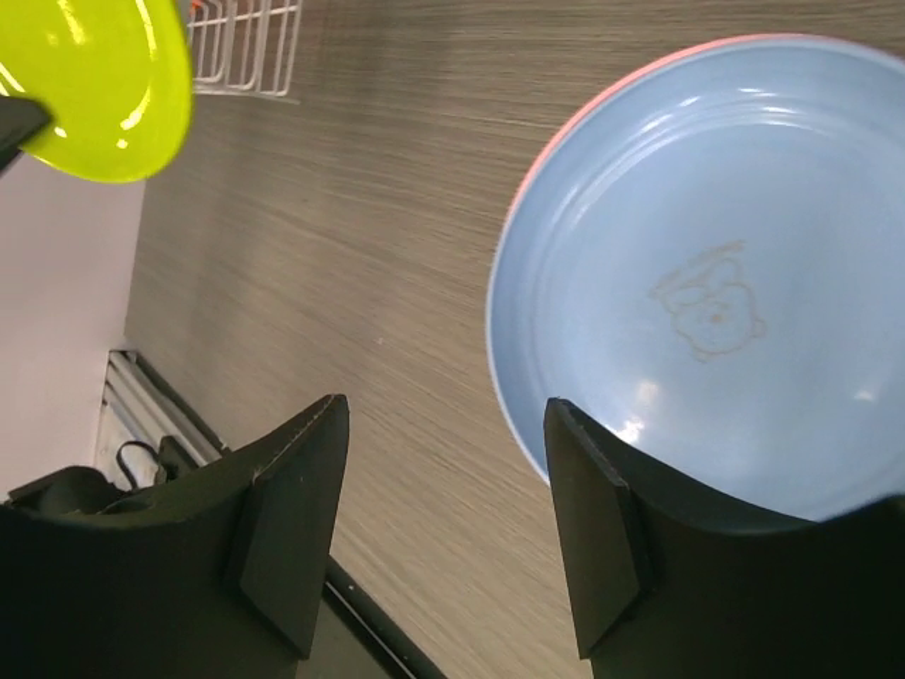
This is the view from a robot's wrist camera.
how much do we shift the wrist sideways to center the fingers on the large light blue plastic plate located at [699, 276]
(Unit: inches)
My estimate is 4.2 in to the right.
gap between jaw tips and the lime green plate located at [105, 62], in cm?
25.0 cm.
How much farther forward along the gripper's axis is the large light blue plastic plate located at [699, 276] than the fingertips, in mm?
Close to 88 mm.
